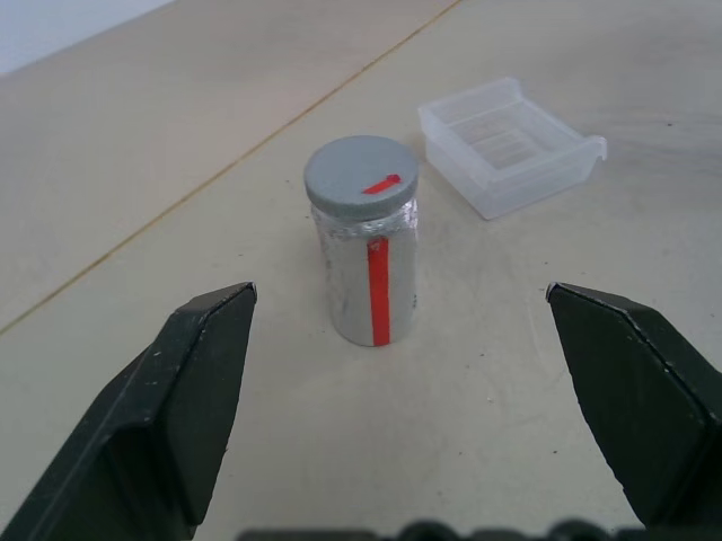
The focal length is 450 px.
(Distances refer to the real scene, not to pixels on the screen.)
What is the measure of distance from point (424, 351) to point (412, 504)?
7.9 centimetres

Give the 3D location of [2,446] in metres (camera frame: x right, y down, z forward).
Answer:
(-0.186, 0.091, 0.228)

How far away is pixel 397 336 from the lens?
0.248 metres

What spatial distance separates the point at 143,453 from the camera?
0.060 meters

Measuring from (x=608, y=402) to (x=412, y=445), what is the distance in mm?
146

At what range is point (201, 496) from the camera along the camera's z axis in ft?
0.231

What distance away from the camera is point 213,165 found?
0.372m

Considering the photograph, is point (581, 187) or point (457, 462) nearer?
point (457, 462)

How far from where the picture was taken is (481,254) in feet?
0.945

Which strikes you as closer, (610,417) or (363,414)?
(610,417)

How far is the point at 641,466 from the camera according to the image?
71 mm

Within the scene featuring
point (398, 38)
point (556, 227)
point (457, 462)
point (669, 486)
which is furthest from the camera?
point (398, 38)

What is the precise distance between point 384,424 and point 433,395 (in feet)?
0.098

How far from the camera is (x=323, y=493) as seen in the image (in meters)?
0.201

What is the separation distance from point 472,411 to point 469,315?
59 mm

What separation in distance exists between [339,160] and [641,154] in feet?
0.887

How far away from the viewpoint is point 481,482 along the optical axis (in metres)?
0.199

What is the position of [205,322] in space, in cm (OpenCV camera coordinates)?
(-2.6, 0.9, 7.4)

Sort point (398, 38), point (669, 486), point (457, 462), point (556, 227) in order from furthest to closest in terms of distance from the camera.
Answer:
point (398, 38)
point (556, 227)
point (457, 462)
point (669, 486)

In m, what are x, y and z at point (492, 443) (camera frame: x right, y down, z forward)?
(0.062, 0.082, 0.210)

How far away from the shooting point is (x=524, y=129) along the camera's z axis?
0.366 metres

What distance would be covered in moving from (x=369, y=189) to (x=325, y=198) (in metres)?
0.018

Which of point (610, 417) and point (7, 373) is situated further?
point (7, 373)
